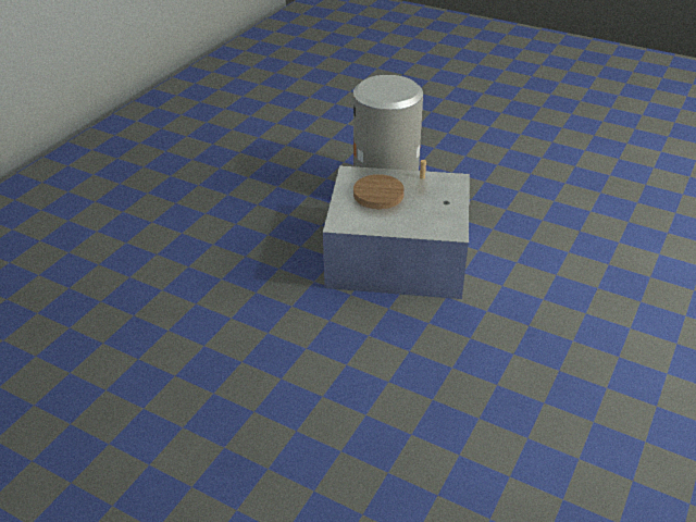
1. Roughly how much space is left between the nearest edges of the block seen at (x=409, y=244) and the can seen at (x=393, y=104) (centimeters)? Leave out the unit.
1.5
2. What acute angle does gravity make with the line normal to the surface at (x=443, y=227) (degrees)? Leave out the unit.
0
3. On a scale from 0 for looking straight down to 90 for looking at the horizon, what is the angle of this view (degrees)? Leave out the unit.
51
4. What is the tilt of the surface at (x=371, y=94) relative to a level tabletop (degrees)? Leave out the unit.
1
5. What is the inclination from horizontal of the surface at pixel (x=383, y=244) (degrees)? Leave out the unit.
90
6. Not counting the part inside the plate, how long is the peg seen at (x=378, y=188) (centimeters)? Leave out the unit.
0.7
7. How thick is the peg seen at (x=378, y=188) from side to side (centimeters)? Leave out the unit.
4.5
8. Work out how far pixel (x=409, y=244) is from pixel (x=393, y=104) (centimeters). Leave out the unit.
14.1
